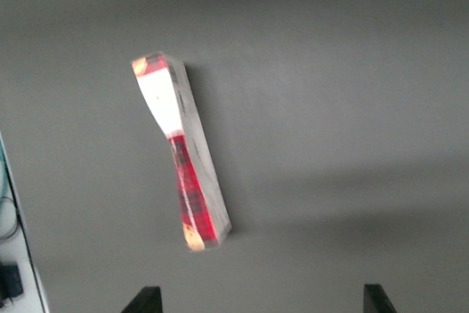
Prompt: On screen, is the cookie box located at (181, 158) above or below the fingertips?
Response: The cookie box located at (181, 158) appears above the fingertips in the shot.

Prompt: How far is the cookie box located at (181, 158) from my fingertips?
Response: Something like 11.1 inches.

